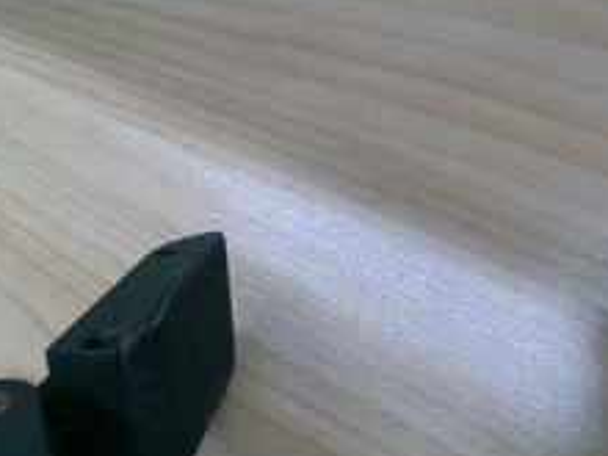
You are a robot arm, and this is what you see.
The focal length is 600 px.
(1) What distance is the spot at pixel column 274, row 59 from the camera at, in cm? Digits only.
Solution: 14.1
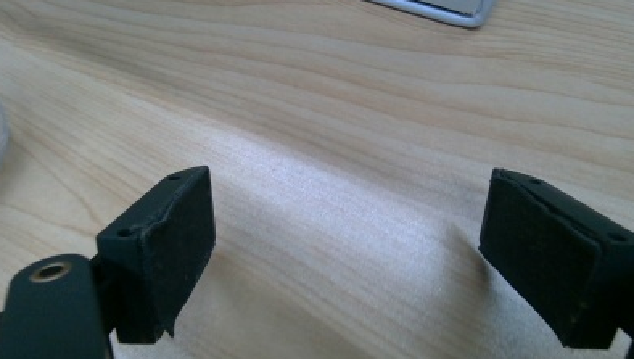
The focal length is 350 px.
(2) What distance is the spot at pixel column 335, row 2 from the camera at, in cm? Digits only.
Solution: 16.4
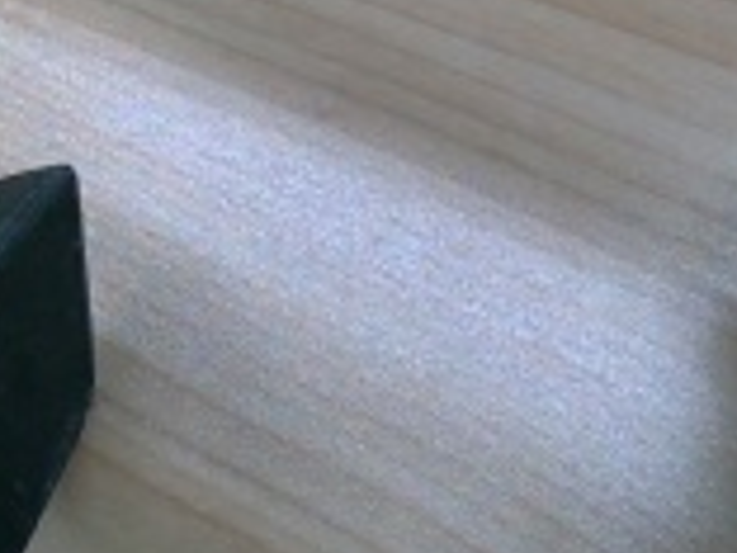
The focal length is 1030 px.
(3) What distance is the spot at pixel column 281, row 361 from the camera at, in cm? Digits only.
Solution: 10.6
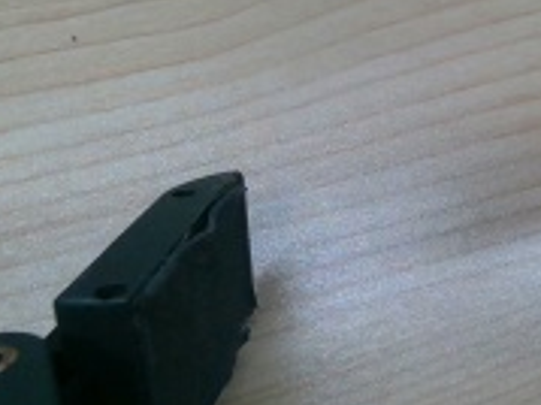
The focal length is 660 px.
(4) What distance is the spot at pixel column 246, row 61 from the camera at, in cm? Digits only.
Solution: 13.2
